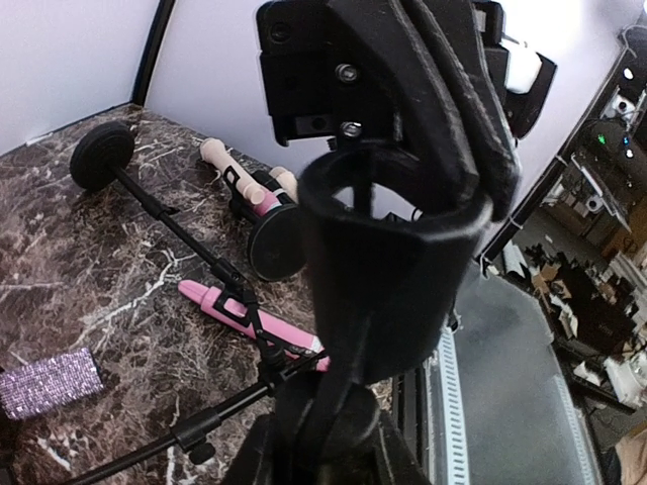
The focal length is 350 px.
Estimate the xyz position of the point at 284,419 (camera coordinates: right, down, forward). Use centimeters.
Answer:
(-0.7, 4.1, 7.3)

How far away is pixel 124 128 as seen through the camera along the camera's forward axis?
42.7 cm

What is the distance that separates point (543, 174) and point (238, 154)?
0.733m

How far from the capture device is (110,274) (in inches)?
14.41

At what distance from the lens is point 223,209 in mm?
566

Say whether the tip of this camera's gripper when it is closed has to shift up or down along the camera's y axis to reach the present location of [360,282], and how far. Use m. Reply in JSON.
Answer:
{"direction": "up", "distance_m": 0.047}

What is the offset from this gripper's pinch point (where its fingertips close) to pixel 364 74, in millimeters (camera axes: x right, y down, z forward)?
(14, -109, 10)

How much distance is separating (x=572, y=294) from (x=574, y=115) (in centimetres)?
312.1

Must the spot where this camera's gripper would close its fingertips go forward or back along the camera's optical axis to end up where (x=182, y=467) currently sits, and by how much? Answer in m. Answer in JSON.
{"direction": "forward", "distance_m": 0.156}

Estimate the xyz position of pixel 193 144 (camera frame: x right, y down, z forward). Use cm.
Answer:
(-25.9, -21.2, 69.0)

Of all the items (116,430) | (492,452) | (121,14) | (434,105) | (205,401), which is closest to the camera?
(434,105)

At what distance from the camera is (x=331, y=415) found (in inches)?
2.73

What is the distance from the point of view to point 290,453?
0.069 m

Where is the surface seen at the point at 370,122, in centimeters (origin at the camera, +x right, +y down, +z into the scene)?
(1.9, -4.2, 11.4)

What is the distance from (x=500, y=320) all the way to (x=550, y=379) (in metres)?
0.183

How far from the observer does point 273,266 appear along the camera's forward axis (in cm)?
47.0

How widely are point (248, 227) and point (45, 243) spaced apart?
1.031 ft

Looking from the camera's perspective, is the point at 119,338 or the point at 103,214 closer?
the point at 119,338

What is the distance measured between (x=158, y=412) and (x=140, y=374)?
4.4 cm

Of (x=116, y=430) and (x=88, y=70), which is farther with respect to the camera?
(x=88, y=70)

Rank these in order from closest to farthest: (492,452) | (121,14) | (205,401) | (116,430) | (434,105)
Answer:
(434,105) < (116,430) < (205,401) < (492,452) < (121,14)

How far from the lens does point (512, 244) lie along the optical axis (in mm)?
3619

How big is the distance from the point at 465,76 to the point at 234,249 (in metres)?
0.463

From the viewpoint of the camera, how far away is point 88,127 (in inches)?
22.27

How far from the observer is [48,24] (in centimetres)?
37.5

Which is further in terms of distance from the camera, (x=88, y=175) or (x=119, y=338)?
(x=88, y=175)

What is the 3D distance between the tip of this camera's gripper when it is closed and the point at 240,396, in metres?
0.195
